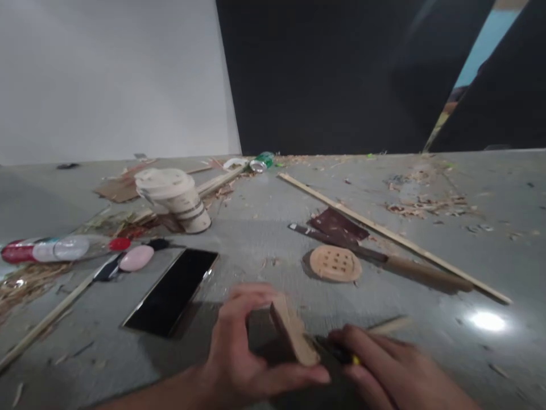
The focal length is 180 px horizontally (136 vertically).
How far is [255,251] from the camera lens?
360mm

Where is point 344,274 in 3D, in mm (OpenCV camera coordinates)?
(119, 153, 295)

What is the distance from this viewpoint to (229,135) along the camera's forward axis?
74.5cm

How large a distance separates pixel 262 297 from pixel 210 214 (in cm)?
35.1

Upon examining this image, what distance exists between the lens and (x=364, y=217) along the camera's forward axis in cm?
41.7

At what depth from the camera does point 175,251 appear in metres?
0.369

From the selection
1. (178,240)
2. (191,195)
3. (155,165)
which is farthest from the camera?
(155,165)

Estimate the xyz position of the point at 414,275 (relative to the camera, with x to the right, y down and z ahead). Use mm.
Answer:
(237, 157, 298)

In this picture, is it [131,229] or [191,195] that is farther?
[131,229]

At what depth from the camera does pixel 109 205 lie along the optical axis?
0.529 m

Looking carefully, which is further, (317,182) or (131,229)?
(317,182)

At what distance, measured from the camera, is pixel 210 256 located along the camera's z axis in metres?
0.356

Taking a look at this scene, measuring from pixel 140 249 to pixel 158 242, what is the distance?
37 mm

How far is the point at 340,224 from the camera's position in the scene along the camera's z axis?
0.394 m

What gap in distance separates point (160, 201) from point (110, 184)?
0.498 metres

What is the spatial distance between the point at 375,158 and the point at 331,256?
59.4 centimetres

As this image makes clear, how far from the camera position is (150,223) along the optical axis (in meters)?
0.448

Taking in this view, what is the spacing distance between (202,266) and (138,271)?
0.125 meters

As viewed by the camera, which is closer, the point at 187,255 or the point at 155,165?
the point at 187,255

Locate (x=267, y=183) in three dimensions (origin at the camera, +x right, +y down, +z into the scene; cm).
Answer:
(-1.5, -9.0, 57.8)

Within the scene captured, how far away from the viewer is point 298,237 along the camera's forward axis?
38.5 cm

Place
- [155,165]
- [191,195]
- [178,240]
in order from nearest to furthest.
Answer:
[191,195], [178,240], [155,165]

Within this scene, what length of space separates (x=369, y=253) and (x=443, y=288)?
4.55 inches
